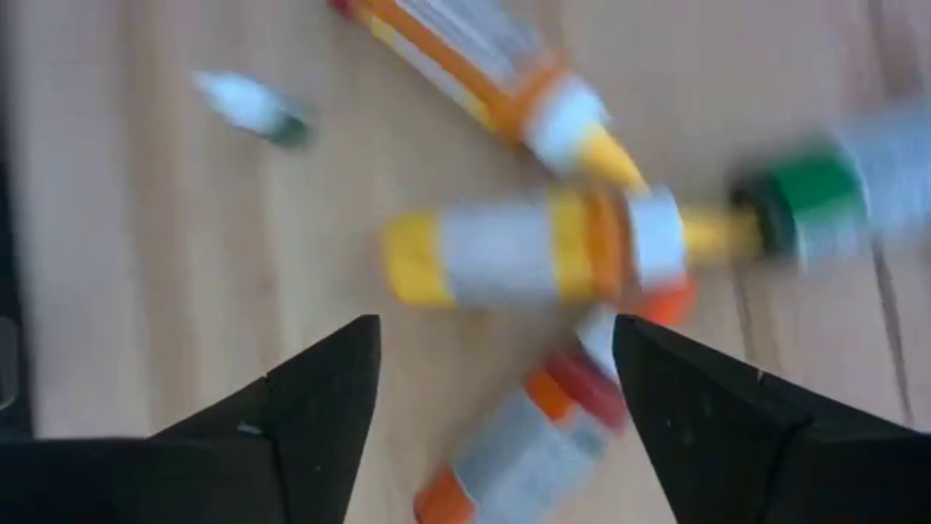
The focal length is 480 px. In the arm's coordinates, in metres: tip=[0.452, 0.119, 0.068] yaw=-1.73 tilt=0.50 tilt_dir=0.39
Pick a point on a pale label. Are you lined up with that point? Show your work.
Pale label: pixel (531, 252)
Going straight down, the gripper lands at: (546, 324)
Error right in the picture ≈ -0.001 m
Error up in the picture ≈ 0.023 m
Picture right, in the arm's axes = (cos(yaw), sin(yaw)) = (cos(-1.73), sin(-1.73)) = (-0.159, -0.987)
Picture up, in the arm's axes = (-sin(yaw), cos(yaw)) = (0.987, -0.159)
Move = error right × picture right + error up × picture up = -0.001 × (-0.159, -0.987) + 0.023 × (0.987, -0.159) = (0.023, -0.003) m
Goal = tip + move = (0.452, 0.119) + (0.023, -0.003) = (0.475, 0.116) m
Distance to move = √(0.023² + (-0.003)²) = 0.023 m
Lined up (within 0.02 m)? 0.023 ≥ 0.02, so no
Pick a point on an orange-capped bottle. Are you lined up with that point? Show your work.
Orange-capped bottle: pixel (480, 66)
Going straight down, the gripper lands at: (546, 324)
Error right in the picture ≈ -0.015 m
Error up in the picture ≈ 0.082 m
Picture right, in the arm's axes = (cos(yaw), sin(yaw)) = (cos(-1.73), sin(-1.73)) = (-0.159, -0.987)
Picture up, in the arm's axes = (-sin(yaw), cos(yaw)) = (0.987, -0.159)
Move = error right × picture right + error up × picture up = -0.015 × (-0.159, -0.987) + 0.082 × (0.987, -0.159) = (0.083, 0.002) m
Goal = tip + move = (0.452, 0.119) + (0.083, 0.002) = (0.535, 0.121) m
Distance to move = √(0.083² + 0.002²) = 0.083 m
Lined up (within 0.02 m)? 0.083 ≥ 0.02, so no
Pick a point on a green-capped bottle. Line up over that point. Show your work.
Green-capped bottle: pixel (829, 191)
Going straight down, the gripper lands at: (546, 324)
Error right in the picture ≈ 0.081 m
Error up in the picture ≈ 0.039 m
Picture right, in the arm's axes = (cos(yaw), sin(yaw)) = (cos(-1.73), sin(-1.73)) = (-0.159, -0.987)
Picture up, in the arm's axes = (-sin(yaw), cos(yaw)) = (0.987, -0.159)
Move = error right × picture right + error up × picture up = 0.081 × (-0.159, -0.987) + 0.039 × (0.987, -0.159) = (0.026, -0.086) m
Goal = tip + move = (0.452, 0.119) + (0.026, -0.086) = (0.478, 0.033) m
Distance to move = √(0.026² + (-0.086)²) = 0.090 m
Lined up before the move (within 0.02 m)? 0.090 ≥ 0.02, so no
